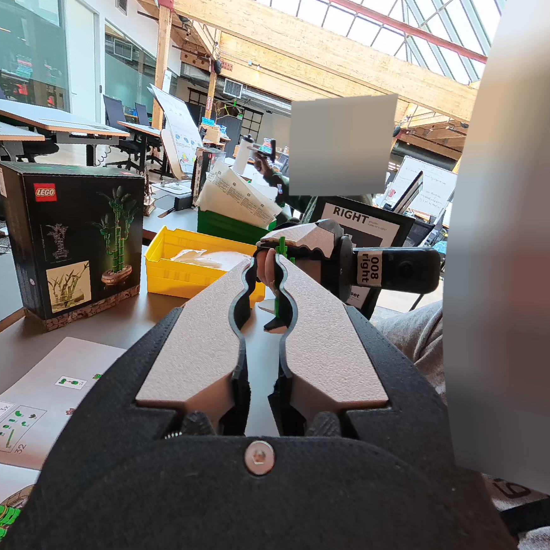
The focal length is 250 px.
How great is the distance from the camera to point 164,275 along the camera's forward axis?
0.576 m

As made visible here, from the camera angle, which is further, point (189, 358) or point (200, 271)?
point (200, 271)

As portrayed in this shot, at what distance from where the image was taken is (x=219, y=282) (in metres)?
0.109

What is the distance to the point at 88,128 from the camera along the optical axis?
2.219 metres

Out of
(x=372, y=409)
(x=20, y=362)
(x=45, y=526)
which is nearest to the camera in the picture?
(x=45, y=526)

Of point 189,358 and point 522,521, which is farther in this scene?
point 522,521

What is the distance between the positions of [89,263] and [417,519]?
53.6 cm

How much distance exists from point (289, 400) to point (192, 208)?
127.1 centimetres

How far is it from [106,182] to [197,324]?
444 mm

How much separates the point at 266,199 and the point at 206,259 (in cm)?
32.6

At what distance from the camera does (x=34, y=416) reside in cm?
30.6

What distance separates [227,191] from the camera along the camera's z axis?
2.817 feet

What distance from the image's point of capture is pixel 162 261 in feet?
1.813

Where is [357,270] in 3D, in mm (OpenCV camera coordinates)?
(94, -6, 295)

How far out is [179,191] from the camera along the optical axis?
138.0 centimetres

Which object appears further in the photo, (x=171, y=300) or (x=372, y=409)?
(x=171, y=300)

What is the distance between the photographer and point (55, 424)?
30.6cm

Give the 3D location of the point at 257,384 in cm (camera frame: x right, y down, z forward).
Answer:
(-3.3, 20.3, 46.5)

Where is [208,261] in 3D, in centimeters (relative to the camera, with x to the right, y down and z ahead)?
(-17.6, -3.5, 65.9)

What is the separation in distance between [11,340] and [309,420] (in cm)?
53.6

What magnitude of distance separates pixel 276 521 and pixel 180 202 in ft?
3.959

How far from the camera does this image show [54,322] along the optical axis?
0.424 meters

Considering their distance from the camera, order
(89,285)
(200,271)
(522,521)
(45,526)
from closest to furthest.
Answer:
(45,526) → (522,521) → (89,285) → (200,271)
